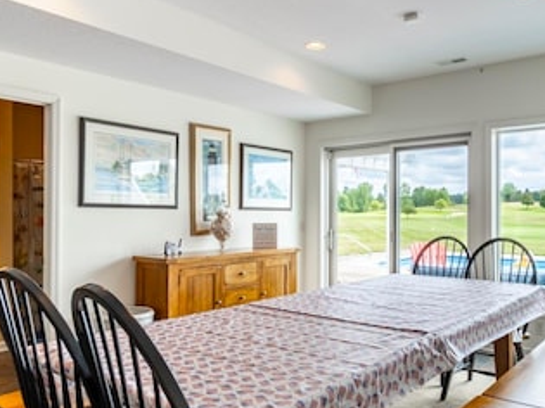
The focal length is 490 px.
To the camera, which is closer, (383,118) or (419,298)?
(419,298)

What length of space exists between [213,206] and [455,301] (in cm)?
264

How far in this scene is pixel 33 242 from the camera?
464cm

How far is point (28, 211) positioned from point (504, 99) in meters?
4.31

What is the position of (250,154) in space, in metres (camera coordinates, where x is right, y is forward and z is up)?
(-0.19, 4.97, 0.49)

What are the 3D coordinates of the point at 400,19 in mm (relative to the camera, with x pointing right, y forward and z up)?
(889, 3290, 1257)

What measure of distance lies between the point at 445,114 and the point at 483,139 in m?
0.45

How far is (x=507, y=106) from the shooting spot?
4087mm

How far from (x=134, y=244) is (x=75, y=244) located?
47cm

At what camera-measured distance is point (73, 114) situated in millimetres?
3773

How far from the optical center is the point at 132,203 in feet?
13.4

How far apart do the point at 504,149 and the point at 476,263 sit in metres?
1.07

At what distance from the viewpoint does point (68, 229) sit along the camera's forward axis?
3740 millimetres

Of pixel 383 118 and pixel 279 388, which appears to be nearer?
pixel 279 388

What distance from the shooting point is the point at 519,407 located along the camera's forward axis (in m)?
1.82

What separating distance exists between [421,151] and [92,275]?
316 cm

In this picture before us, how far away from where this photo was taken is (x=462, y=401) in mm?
2994

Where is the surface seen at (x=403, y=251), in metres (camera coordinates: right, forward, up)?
(1.39, 4.97, -0.50)

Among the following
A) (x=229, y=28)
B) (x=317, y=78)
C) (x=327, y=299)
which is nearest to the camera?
(x=327, y=299)

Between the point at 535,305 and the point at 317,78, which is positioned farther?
the point at 317,78

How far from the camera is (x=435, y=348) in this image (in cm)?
181

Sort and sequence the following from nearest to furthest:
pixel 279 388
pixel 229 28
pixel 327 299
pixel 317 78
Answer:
pixel 279 388
pixel 327 299
pixel 229 28
pixel 317 78

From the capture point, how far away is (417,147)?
189 inches
